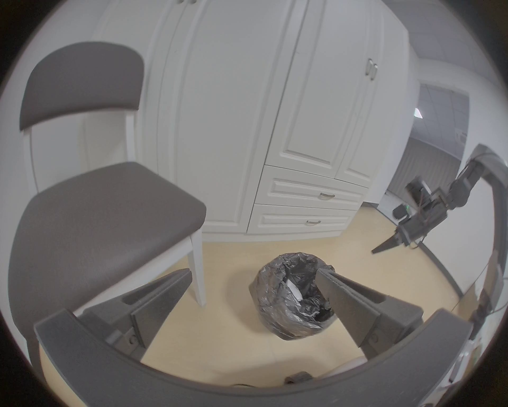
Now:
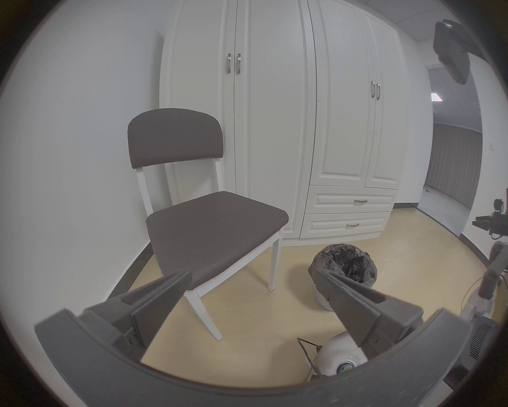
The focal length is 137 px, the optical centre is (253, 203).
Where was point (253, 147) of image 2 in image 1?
[187, 97]
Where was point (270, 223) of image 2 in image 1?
[156, 230]
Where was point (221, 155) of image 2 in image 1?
[136, 105]
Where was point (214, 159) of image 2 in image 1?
[126, 111]
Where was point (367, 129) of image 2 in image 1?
[351, 109]
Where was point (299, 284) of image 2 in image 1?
[240, 297]
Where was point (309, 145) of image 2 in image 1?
[272, 108]
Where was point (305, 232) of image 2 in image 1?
[253, 227]
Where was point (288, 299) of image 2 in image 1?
[224, 318]
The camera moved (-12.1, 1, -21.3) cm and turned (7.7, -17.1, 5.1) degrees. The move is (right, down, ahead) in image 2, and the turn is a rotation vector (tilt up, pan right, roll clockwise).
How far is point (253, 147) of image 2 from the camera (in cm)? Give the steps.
Same point in image 1: (187, 97)
Lens distortion: too large to triangulate
Depth: about 63.9 cm
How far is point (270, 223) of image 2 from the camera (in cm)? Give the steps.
Same point in image 1: (156, 230)
Lens distortion: too large to triangulate
Depth: about 38.8 cm
